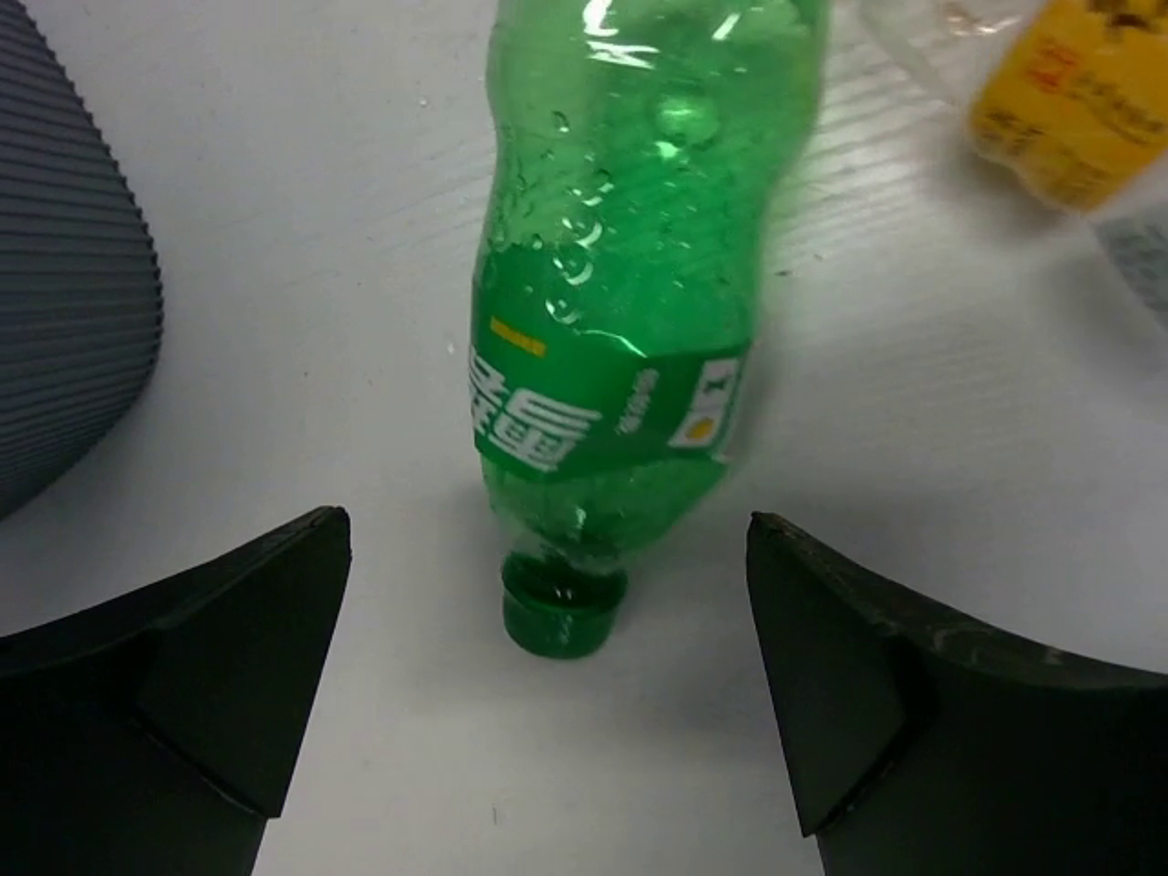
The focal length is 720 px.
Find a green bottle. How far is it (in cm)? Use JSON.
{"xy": [654, 117], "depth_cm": 11.9}
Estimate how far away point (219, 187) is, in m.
0.209
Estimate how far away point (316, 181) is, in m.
0.201
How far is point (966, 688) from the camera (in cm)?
6.5
